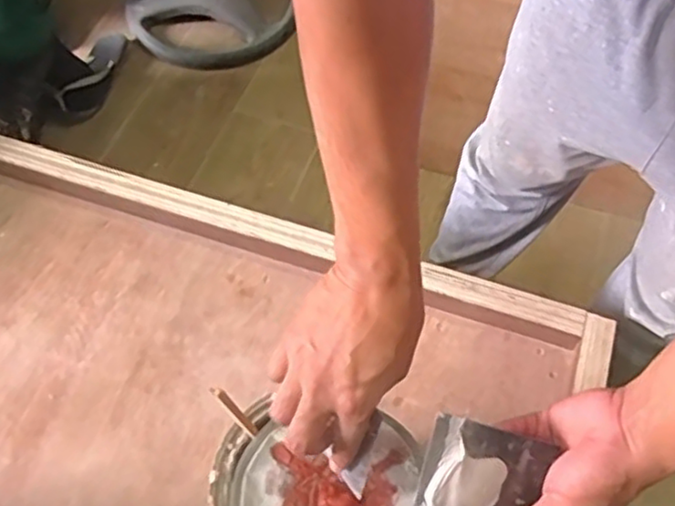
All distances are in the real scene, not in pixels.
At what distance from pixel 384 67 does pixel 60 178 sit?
2.086ft

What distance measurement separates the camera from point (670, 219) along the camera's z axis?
65.6 centimetres

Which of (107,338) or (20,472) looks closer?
(20,472)

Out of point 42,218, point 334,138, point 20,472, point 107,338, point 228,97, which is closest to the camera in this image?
point 334,138

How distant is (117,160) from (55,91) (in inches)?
7.09

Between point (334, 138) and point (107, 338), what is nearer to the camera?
point (334, 138)

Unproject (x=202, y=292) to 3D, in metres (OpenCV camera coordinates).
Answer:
(-0.164, 0.047, 0.855)

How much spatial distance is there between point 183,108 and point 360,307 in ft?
3.648

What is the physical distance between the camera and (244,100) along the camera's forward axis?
4.827 feet

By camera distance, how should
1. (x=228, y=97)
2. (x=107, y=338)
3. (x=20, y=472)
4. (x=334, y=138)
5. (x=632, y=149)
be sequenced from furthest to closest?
1. (x=228, y=97)
2. (x=107, y=338)
3. (x=20, y=472)
4. (x=632, y=149)
5. (x=334, y=138)

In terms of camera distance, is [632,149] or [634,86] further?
[632,149]

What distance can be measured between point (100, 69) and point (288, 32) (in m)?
0.405

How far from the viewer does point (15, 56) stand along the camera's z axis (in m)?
1.142

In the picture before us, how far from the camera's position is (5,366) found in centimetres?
82.1

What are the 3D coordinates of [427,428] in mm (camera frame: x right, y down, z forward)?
(105, 200, 773)

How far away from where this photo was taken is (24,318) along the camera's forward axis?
0.853 m

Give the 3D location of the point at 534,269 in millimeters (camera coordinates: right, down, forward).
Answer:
(369, 29, 1239)

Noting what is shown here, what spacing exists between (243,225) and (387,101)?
0.473m

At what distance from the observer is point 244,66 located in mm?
1499

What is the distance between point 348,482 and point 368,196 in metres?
0.232

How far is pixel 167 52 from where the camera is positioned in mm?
1508

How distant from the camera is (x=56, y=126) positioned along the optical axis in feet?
4.604

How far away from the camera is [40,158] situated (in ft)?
2.956
